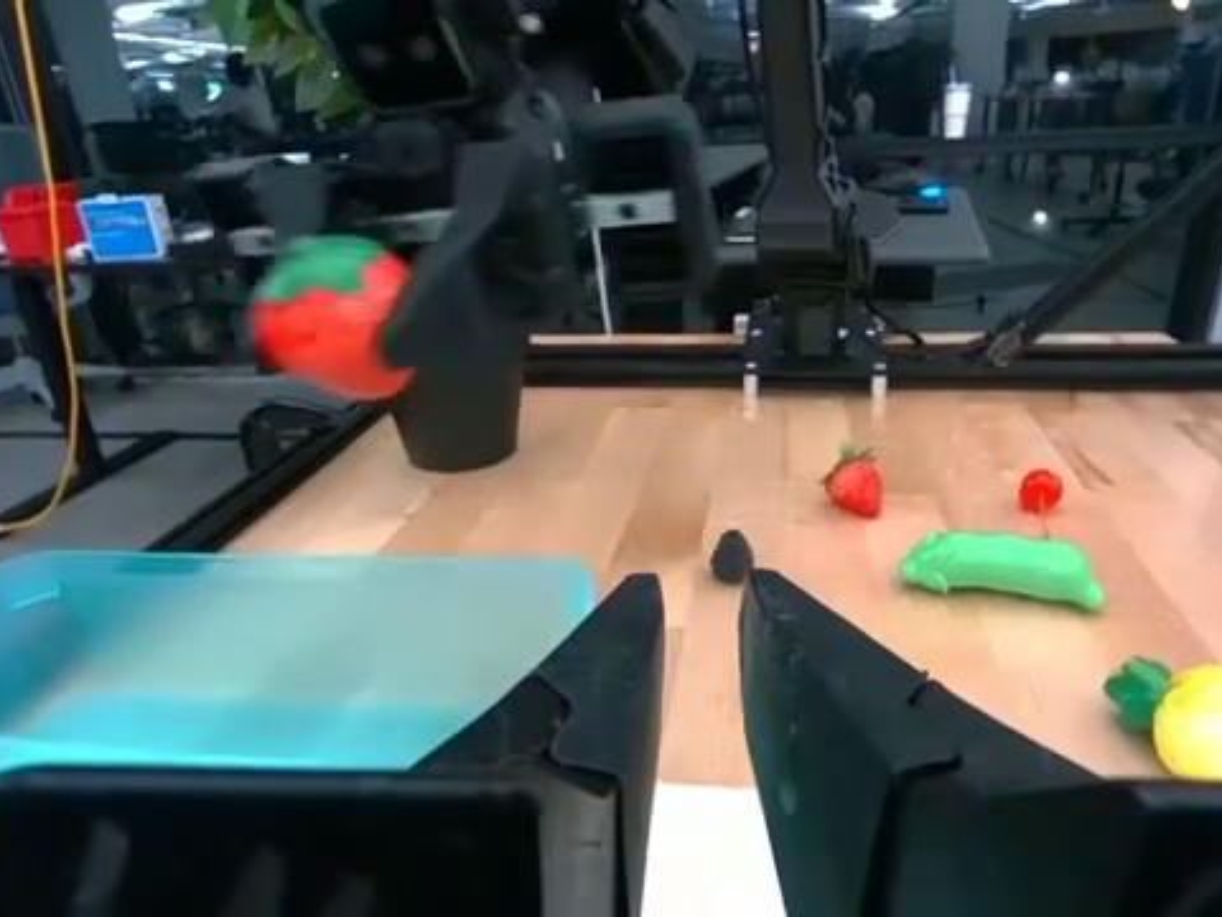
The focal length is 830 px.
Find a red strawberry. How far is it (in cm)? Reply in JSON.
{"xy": [856, 480], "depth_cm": 50.0}
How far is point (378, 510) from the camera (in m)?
0.545
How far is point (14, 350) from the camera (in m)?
3.899
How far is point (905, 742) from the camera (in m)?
0.062
